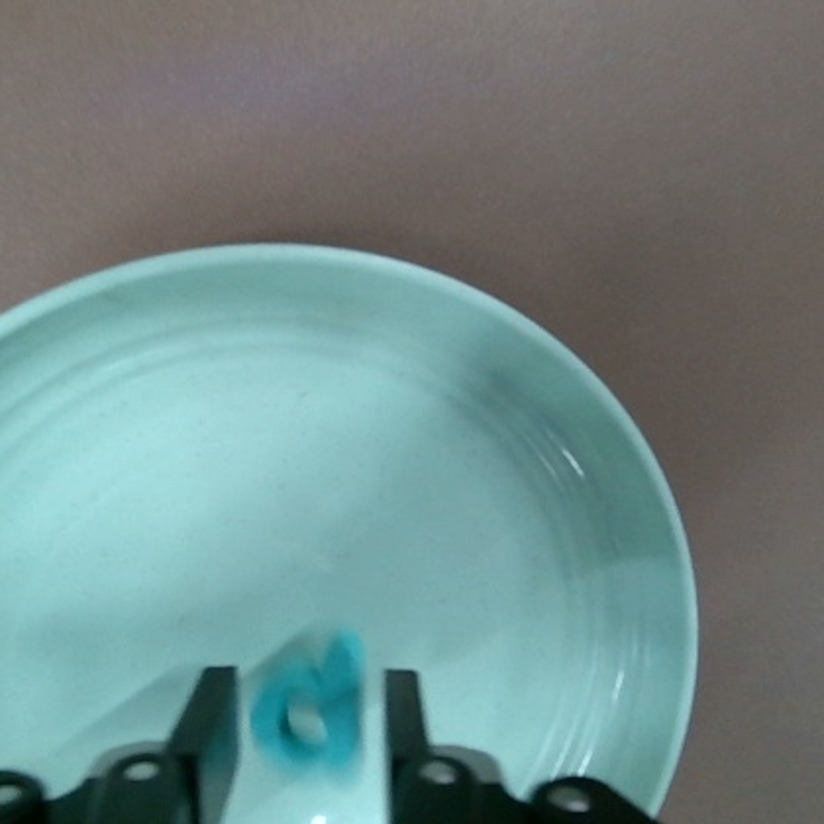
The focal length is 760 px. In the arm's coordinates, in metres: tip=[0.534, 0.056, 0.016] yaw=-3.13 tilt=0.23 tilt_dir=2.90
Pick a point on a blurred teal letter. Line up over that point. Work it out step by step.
Blurred teal letter: at (309, 711)
Where the gripper would land: (307, 696)
Offset right in the picture ≈ 0.000 m
Offset up in the picture ≈ -0.004 m
Picture right, in the arm's axes = (cos(yaw), sin(yaw)) = (cos(-3.13), sin(-3.13)) = (-1.000, -0.012)
Picture up, in the arm's axes = (-sin(yaw), cos(yaw)) = (0.012, -1.000)
Move = offset right × picture right + offset up × picture up = 0.000 × (-1.000, -0.012) + (-0.004) × (0.012, -1.000) = (0.000, 0.004) m
Target = tip + move = (0.534, 0.056) + (0.000, 0.004) = (0.534, 0.060) m
Distance to move = √(0.000² + 0.004²) = 0.004 m
Already lined up (within 0.02 m)? 0.004 < 0.02, so yes
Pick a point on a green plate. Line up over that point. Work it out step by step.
Green plate: at (224, 473)
Where the gripper would land: (307, 696)
Offset right in the picture ≈ -0.015 m
Offset up in the picture ≈ 0.051 m
Picture right, in the arm's axes = (cos(yaw), sin(yaw)) = (cos(-3.13), sin(-3.13)) = (-1.000, -0.012)
Picture up, in the arm's axes = (-sin(yaw), cos(yaw)) = (0.012, -1.000)
Move = offset right × picture right + offset up × picture up = -0.015 × (-1.000, -0.012) + 0.051 × (0.012, -1.000) = (0.016, -0.051) m
Target = tip + move = (0.534, 0.056) + (0.016, -0.051) = (0.550, 0.005) m
Distance to move = √(0.016² + (-0.051)²) = 0.053 m
Already lined up (within 0.02 m)? 0.053 ≥ 0.02, so no
